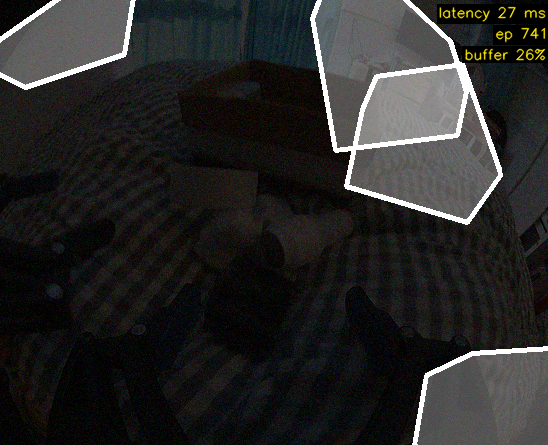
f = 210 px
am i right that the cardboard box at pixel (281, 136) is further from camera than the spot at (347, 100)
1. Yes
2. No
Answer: 2
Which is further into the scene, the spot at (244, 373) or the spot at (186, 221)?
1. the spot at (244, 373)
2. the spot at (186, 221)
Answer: 2
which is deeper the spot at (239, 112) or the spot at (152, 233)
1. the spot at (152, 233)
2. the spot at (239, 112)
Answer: 2
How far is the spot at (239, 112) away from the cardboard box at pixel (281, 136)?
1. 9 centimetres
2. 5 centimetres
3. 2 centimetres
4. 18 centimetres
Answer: 2
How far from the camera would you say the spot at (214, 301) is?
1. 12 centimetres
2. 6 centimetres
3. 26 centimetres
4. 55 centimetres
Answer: 1
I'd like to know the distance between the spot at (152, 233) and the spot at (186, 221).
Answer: 4 centimetres
